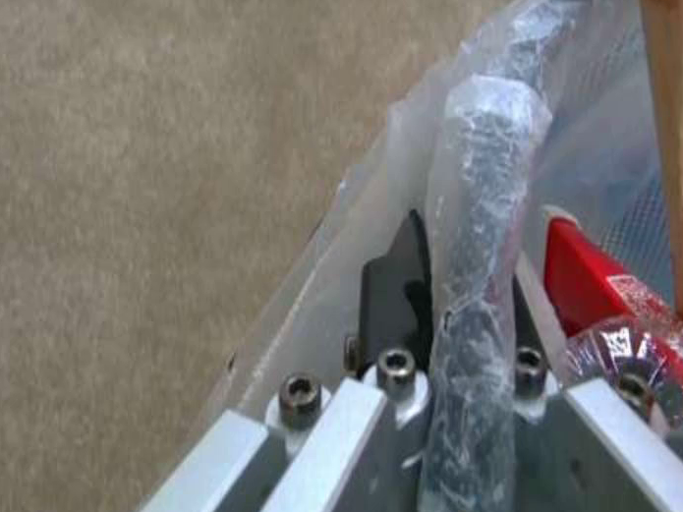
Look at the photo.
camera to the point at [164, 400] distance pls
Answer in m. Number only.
0.441

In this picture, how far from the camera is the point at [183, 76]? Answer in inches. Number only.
24.9

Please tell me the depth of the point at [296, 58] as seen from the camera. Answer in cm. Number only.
67.7

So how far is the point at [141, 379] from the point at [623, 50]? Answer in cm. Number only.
42.5

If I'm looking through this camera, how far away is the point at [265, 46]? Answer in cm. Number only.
68.1

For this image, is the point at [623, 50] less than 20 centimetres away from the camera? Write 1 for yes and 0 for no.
1

